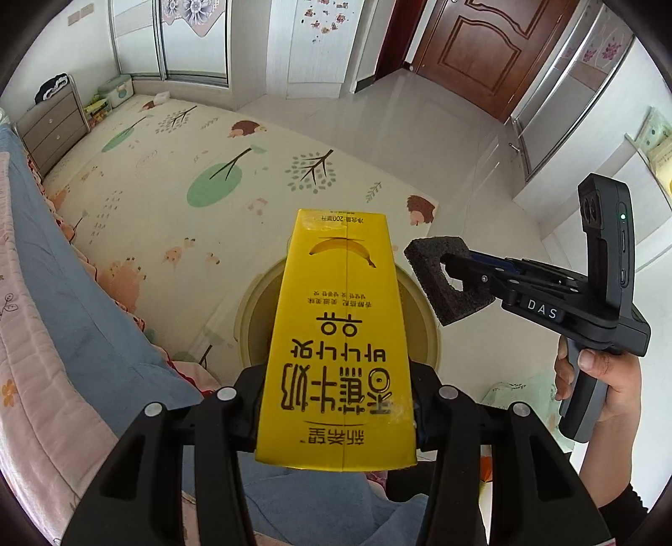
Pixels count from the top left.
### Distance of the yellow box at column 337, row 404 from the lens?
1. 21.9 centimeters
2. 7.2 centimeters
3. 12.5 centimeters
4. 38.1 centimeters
2

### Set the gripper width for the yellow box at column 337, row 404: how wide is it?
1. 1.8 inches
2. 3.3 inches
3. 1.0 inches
1

